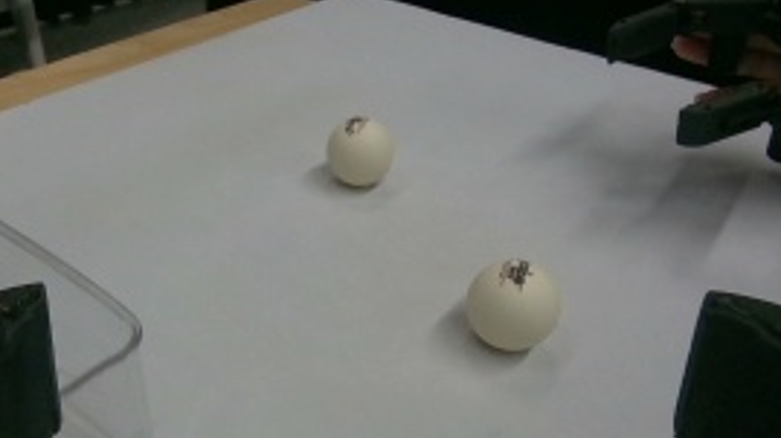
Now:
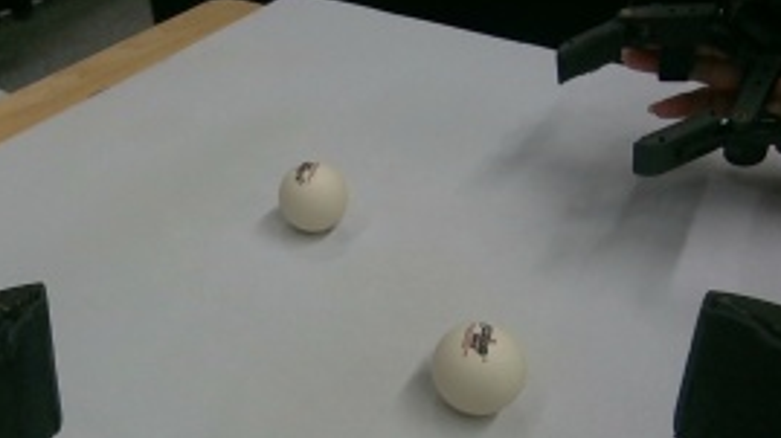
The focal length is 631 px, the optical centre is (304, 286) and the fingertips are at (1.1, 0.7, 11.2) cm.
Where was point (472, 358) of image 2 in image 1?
[508, 288]
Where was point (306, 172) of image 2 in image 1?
[356, 124]
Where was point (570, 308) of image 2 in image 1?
[605, 272]
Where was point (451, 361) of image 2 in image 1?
[486, 291]
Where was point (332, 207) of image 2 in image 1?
[378, 162]
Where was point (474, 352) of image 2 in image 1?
[511, 282]
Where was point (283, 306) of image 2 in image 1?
[323, 245]
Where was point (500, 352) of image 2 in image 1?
[537, 284]
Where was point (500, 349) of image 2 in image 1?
[537, 282]
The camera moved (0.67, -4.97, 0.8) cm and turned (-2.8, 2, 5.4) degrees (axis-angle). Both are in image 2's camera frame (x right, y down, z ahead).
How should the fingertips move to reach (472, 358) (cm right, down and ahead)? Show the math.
Same point in image 1: (508, 288)
Lens distortion: small
Corrected for the turn = (508, 288) rotated by (2.8, -2, -5.4) degrees = (482, 239)
Disparity in y = 239 - 358 = -119 px
Pixels from centre = 239 - 286 = -47 px
Depth = (focal length * move down - pixels from centre * move ahead) / disparity = (631 * (-4.97) - (-47) * 0.8) / (-119) = (-3136.07 - (-37.6)) / (-119) = -3098.47 / (-119) = 26.0 cm
Right of the camera = (x - centre x) * depth / focal length = (472 - 304) * 26.0 / 631 = 6.9 cm
Down from the camera = (y - centre y) * depth / focal length = (358 - 286) * 26.0 / 631 = 3.0 cm
Offset = (right, down, depth) - fingertips = (6.9, 3.0, 26.0) - (1.1, 0.7, 11.2) = (5.8, 2.3, 14.8) cm
Would the fingertips close on that exact spot? no
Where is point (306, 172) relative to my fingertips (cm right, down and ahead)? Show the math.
Same point in image 1: (356, 124)
Lens distortion: small
Corrected for the turn = (356, 124) rotated by (2.8, -2, -5.4) degrees = (317, 88)
Disparity in y = 88 - 172 = -84 px
Pixels from centre = 88 - 286 = -198 px
Depth = (focal length * move down - pixels from centre * move ahead) / disparity = (631 * (-4.97) - (-198) * 0.8) / (-84) = (-3136.07 - (-158.4)) / (-84) = -2977.67 / (-84) = 35.4 cm
Right of the camera = (x - centre x) * depth / focal length = (306 - 304) * 35.4 / 631 = 0.1 cm
Down from the camera = (y - centre y) * depth / focal length = (172 - 286) * 35.4 / 631 = -6.4 cm
Offset = (right, down, depth) - fingertips = (0.1, -6.4, 35.4) - (1.1, 0.7, 11.2) = (-1.0, -7.1, 24.2) cm
Would the fingertips close on that exact spot? no
